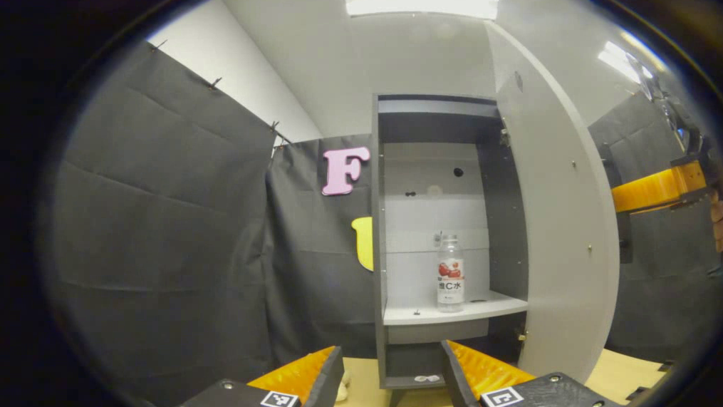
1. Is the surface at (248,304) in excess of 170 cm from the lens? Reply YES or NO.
NO.
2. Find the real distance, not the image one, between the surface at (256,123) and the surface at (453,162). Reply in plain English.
Close to 110.0 cm.
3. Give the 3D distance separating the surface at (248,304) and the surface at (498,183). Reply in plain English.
Around 111.7 cm, point to point.
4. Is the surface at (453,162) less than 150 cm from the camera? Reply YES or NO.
YES.
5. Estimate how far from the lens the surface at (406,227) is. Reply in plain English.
Maybe 71.7 cm.
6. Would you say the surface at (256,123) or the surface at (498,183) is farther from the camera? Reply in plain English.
That's the surface at (256,123).
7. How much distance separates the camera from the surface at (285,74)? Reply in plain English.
It's roughly 190.3 cm from the lens.
